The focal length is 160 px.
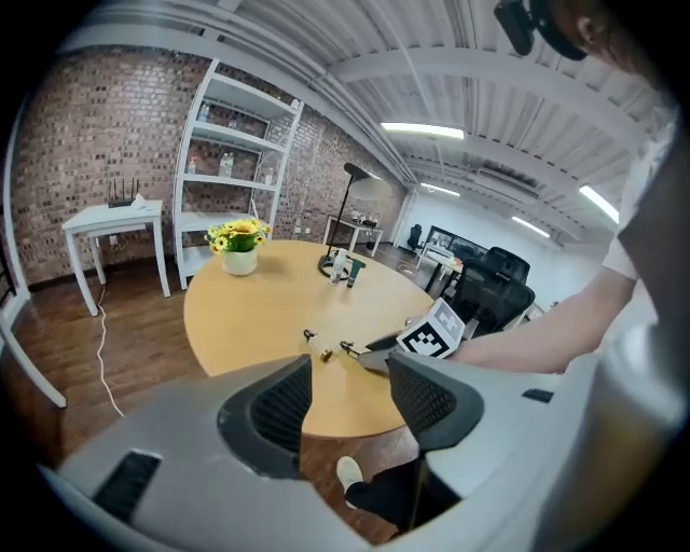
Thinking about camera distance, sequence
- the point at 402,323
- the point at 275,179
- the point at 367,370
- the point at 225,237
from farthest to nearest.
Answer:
the point at 275,179
the point at 402,323
the point at 225,237
the point at 367,370

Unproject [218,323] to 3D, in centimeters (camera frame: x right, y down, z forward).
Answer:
(-29.2, 12.0, 30.1)

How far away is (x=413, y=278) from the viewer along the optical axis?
11.654 ft

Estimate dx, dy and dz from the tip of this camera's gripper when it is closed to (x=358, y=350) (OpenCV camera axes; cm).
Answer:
(1.7, 13.8, 25.6)

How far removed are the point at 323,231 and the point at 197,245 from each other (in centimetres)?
230.5

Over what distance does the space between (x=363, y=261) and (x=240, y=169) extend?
1.99 meters

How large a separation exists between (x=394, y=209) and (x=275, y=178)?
14.796 ft

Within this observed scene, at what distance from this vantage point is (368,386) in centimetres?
28.9

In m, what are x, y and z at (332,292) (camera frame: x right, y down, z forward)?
(-0.056, 0.078, 0.579)

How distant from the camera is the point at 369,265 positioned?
0.97 meters

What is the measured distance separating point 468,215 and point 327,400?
6.07 metres

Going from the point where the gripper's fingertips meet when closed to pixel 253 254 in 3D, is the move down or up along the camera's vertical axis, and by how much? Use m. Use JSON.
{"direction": "up", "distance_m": 0.109}

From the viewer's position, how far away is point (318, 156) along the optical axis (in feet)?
7.92

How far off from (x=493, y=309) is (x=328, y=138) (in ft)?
10.64

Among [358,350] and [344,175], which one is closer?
[358,350]

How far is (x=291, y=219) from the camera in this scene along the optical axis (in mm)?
2624

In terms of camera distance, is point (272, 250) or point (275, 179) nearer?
point (272, 250)

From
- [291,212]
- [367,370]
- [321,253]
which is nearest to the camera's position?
[367,370]

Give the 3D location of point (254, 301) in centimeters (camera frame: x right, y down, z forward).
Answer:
(-25.6, 8.4, 40.9)

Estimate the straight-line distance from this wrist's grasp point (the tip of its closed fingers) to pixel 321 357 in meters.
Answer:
0.24

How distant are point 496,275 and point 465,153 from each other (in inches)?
135.68

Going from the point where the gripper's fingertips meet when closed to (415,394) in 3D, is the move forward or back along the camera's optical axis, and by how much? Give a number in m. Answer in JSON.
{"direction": "back", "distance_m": 0.044}

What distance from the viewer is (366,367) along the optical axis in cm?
31.4

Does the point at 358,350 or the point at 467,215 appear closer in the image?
the point at 358,350

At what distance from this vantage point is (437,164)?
3514mm

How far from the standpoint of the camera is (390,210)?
537.6 cm

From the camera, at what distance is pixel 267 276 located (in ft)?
1.77
